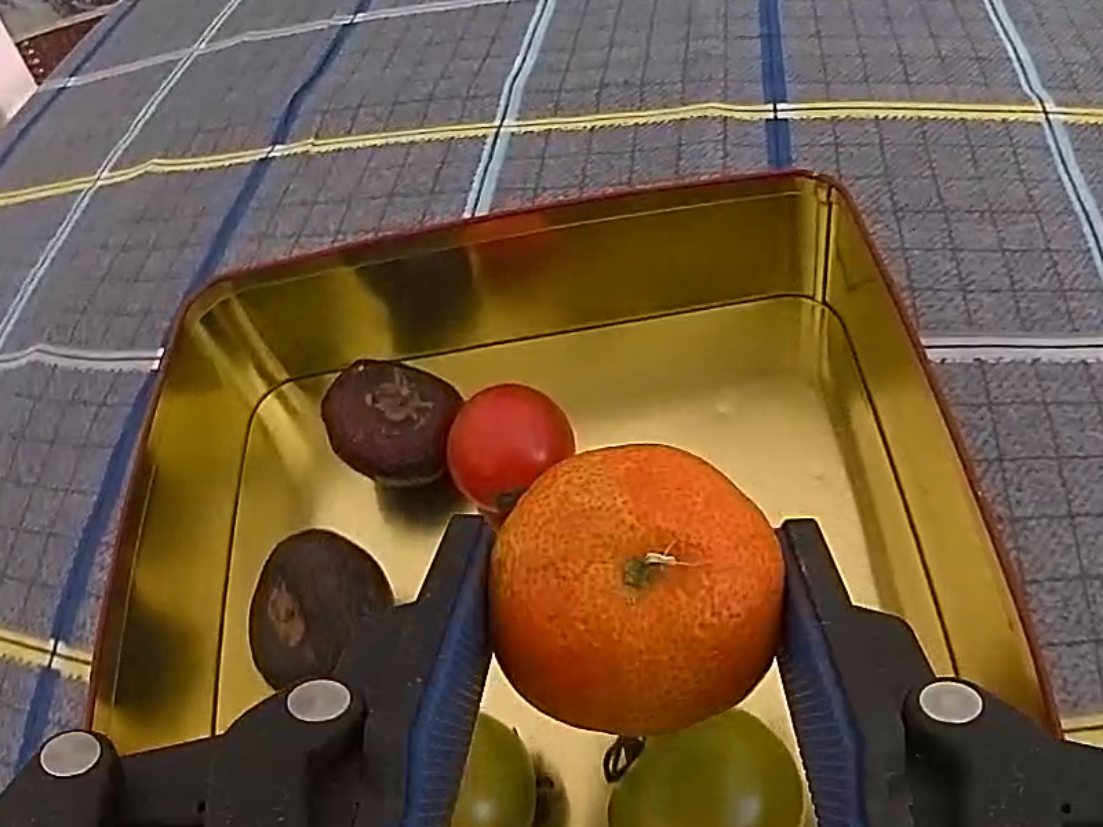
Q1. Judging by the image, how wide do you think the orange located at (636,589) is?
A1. 3.6 cm.

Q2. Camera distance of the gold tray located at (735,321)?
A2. 23.9 cm.

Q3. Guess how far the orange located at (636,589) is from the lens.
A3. 9.3 cm.

